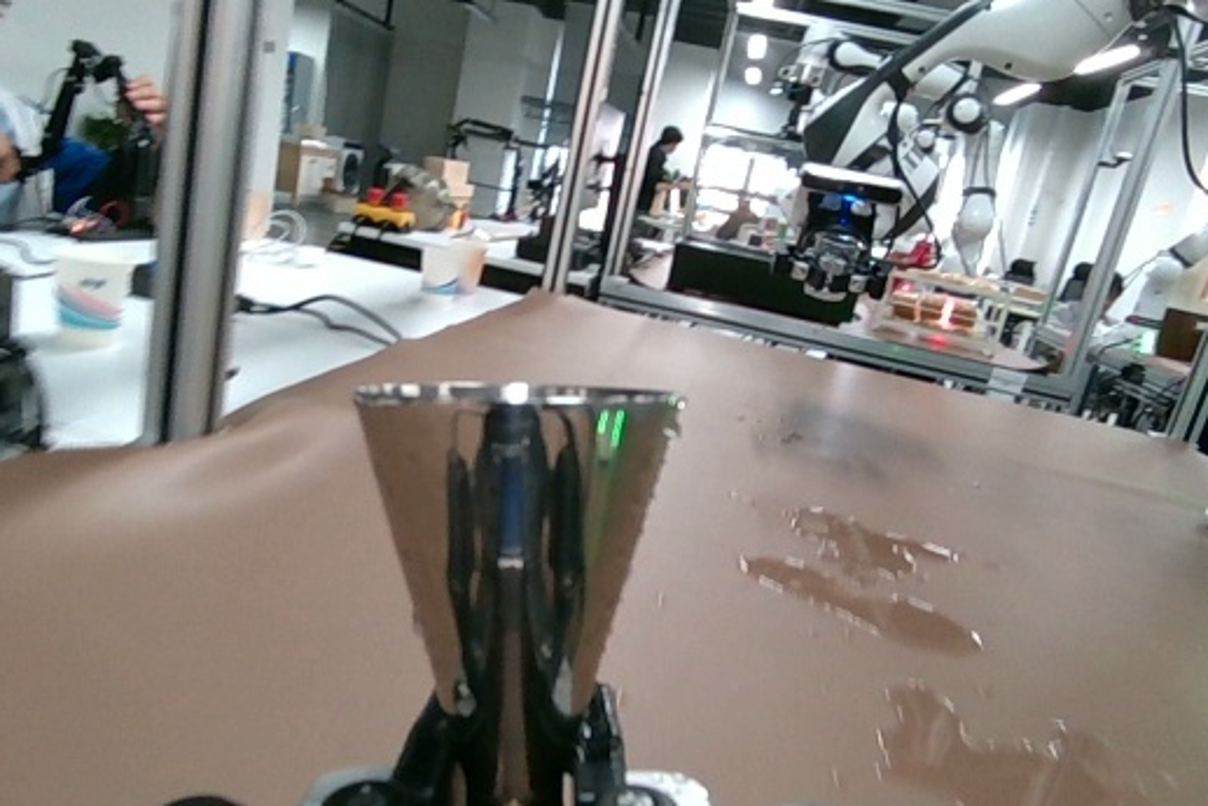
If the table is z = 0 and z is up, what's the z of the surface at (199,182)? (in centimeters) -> About 18.3 cm.
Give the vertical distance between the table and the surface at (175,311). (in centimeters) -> About 10.0 cm.
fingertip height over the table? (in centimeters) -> About 12.9 cm.
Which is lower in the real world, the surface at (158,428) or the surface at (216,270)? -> The surface at (158,428).
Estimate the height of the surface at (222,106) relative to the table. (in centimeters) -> About 23.0 cm.
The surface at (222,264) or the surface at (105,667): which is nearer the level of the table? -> The surface at (105,667).
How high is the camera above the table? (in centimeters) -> About 23.2 cm.
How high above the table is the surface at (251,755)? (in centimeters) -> About 0.0 cm.
